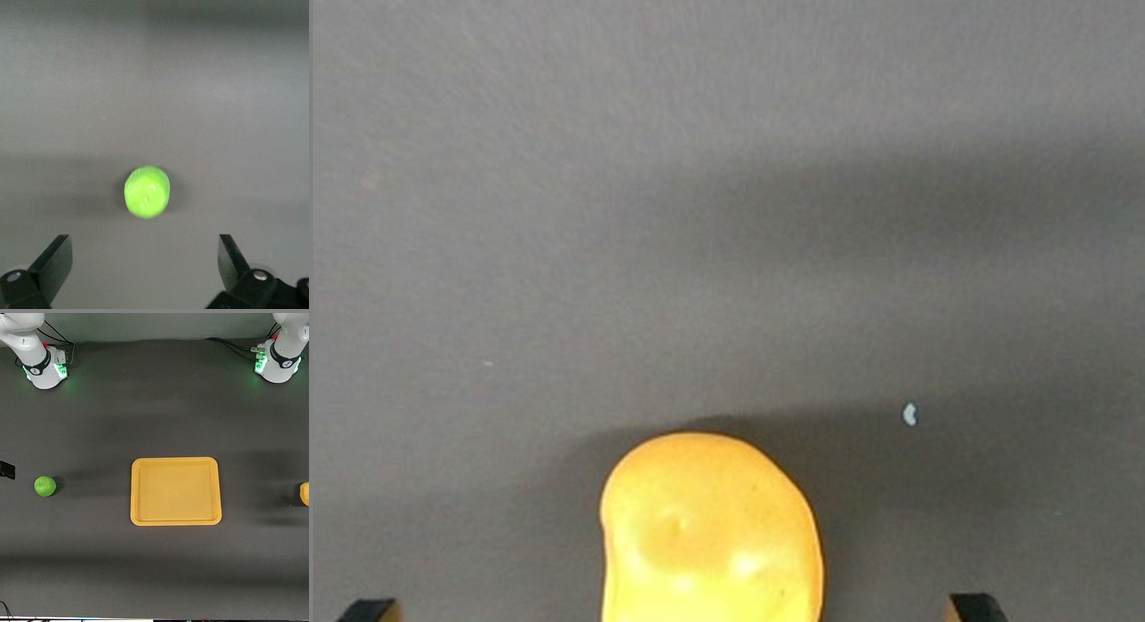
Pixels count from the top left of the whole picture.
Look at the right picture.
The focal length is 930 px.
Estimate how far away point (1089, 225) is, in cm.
26.0
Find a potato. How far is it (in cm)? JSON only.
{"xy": [708, 590], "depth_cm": 23.6}
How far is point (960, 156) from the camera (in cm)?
25.6
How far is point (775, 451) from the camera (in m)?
0.279
